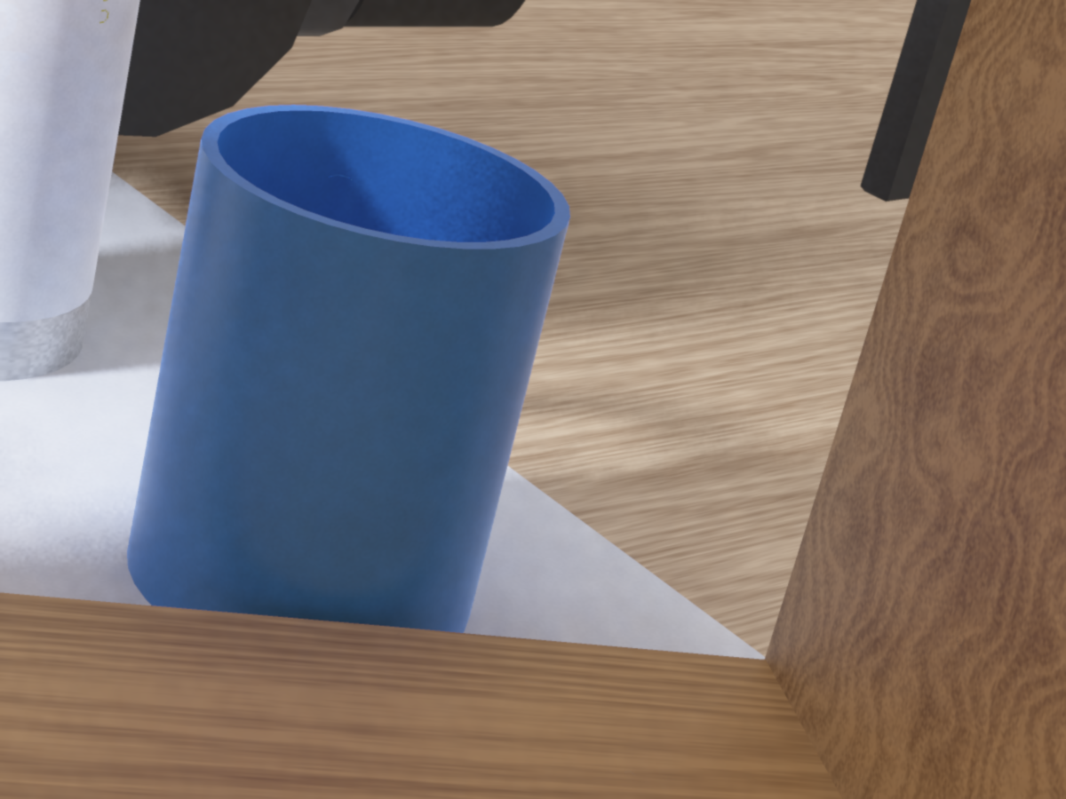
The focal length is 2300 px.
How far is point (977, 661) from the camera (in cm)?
37.6
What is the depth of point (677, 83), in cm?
89.3
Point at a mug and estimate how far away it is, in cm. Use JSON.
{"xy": [342, 368], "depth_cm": 41.8}
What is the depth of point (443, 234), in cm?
47.7
